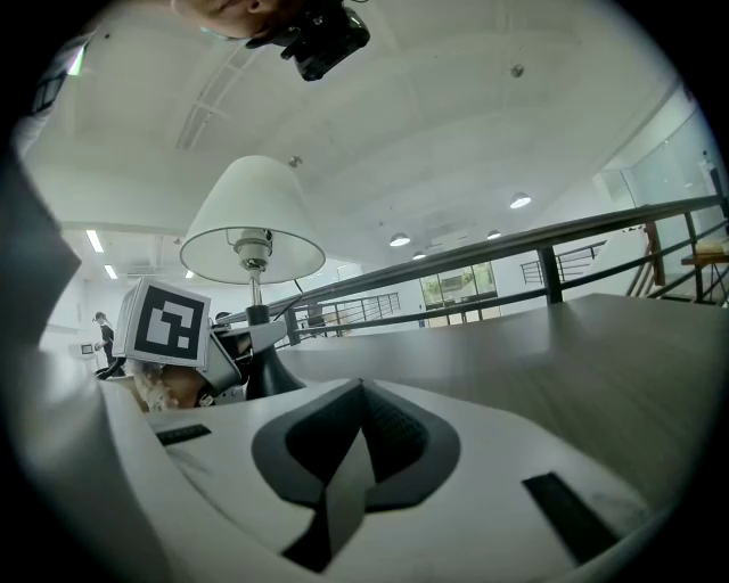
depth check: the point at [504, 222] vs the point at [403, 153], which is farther The point at [504, 222].
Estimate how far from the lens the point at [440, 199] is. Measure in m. 4.02 m.
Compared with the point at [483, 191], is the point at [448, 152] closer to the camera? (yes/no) Yes.
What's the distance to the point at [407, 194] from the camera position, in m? 3.78 m.
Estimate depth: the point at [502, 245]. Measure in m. 0.53 m.
